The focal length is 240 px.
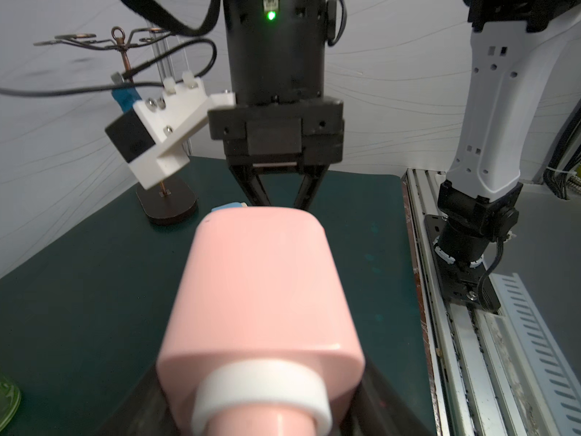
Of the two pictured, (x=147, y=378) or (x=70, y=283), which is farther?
(x=70, y=283)

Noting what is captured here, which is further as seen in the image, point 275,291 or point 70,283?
point 70,283

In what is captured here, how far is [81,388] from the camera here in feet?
0.917

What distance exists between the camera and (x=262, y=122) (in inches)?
4.68

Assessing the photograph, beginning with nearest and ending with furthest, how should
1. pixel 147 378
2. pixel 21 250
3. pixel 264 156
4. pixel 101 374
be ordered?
pixel 147 378 → pixel 264 156 → pixel 101 374 → pixel 21 250

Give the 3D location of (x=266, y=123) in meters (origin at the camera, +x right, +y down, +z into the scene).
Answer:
(-0.012, -0.044, 0.119)

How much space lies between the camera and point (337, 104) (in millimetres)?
114

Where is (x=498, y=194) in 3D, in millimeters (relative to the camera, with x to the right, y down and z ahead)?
(258, -28, 336)

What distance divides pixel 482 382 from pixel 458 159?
0.839 ft

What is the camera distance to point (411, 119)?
641 millimetres

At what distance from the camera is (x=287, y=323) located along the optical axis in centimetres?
6.4

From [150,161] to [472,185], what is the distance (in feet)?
1.259

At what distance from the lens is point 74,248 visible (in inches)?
18.02

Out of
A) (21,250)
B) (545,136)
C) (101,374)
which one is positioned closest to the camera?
(101,374)

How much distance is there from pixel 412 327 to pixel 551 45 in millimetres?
317

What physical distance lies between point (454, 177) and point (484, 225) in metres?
0.071

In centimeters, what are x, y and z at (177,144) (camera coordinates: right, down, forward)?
(-6.9, -4.2, 14.0)

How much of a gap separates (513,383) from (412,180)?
43.9 centimetres

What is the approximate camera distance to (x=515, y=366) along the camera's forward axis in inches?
12.87

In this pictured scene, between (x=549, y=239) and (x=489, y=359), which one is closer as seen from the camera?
(x=489, y=359)

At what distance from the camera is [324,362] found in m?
0.063

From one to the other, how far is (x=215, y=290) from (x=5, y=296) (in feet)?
1.853

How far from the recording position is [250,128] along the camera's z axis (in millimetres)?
119
